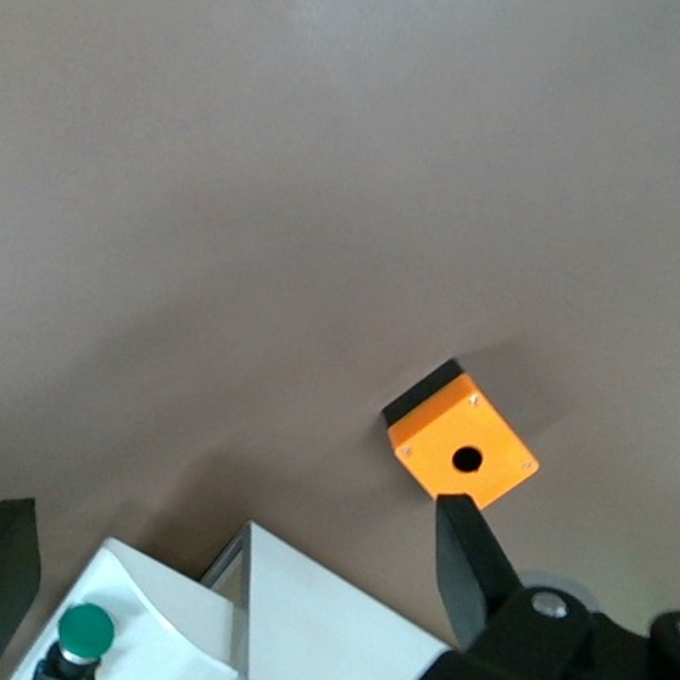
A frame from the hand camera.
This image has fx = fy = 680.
- the button at (81, 638) above/below tool axis (wrist cam): Down: 24.0 cm.
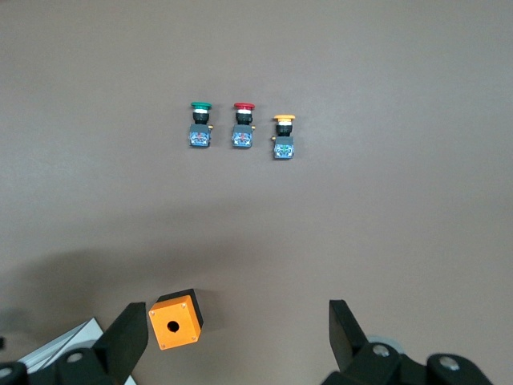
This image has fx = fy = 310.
- the button at (199, 122) above/below tool axis (wrist cam): Up: 14.1 cm.
